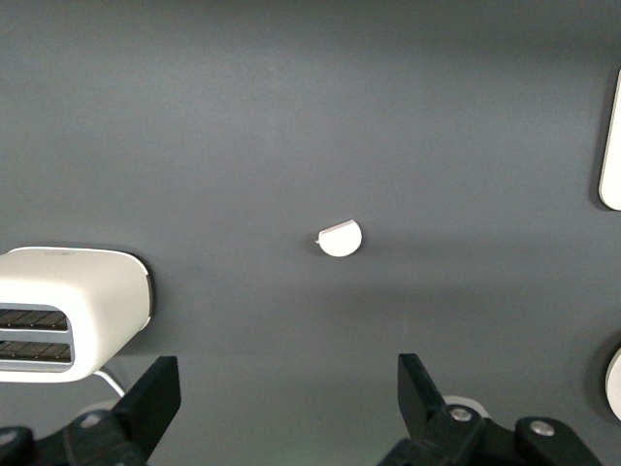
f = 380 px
**Question:** I'm wondering whether the bun is less wide than 4 centimeters.
[A] No
[B] Yes
**Answer:** [A]

